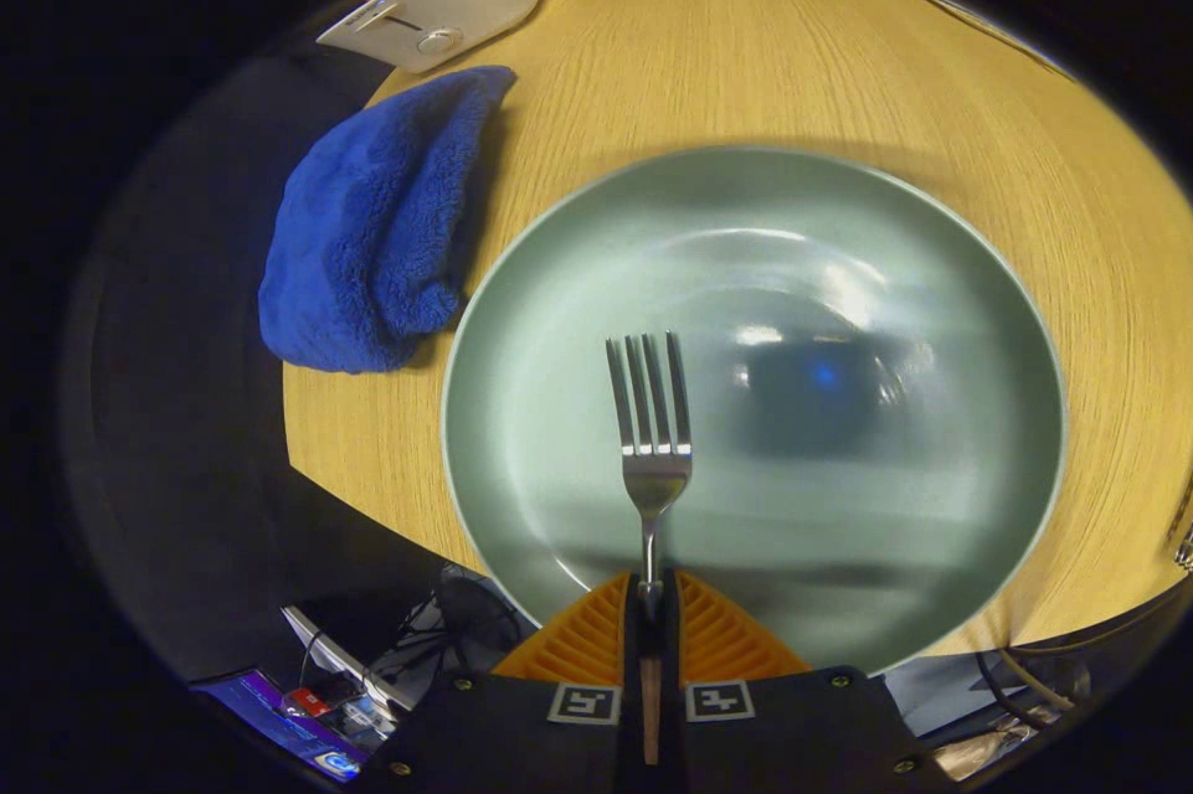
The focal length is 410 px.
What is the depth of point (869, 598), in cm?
11.3
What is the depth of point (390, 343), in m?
0.134
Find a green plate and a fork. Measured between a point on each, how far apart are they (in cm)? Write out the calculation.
Green plate: pixel (858, 516), depth ~ 12.0 cm
Fork: pixel (653, 457), depth ~ 13.6 cm
Offset across the image ~ 7.2 cm
Depth offset = 13.6 - 12.0 = 1.6 cm
Straight-line distance = sqrt(offset across the image**2 + depth offset**2) = sqrt(7.2**2 + 1.6**2) = 7.4 cm
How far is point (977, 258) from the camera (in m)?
0.076
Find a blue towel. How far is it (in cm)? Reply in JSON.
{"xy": [361, 287], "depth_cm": 11.2}
